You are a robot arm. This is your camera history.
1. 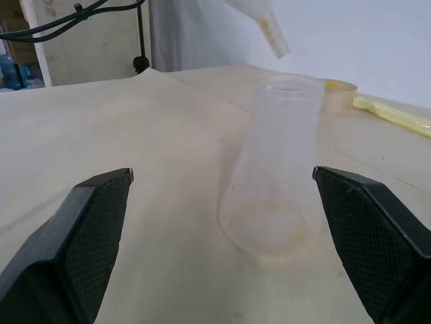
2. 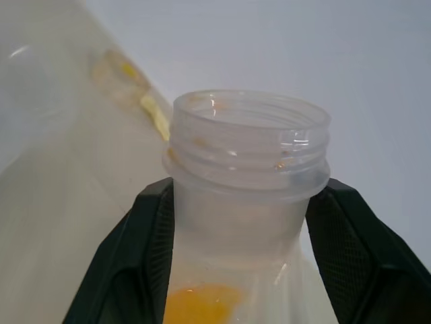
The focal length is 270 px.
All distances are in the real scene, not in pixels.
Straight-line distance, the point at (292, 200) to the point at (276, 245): 0.022m.
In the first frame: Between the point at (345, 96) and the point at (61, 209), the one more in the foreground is the point at (61, 209).
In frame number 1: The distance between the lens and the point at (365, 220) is 0.070m.
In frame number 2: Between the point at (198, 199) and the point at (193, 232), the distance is 0.015m.
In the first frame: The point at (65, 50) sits 0.953m from the camera.
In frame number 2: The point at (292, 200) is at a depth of 0.075m.
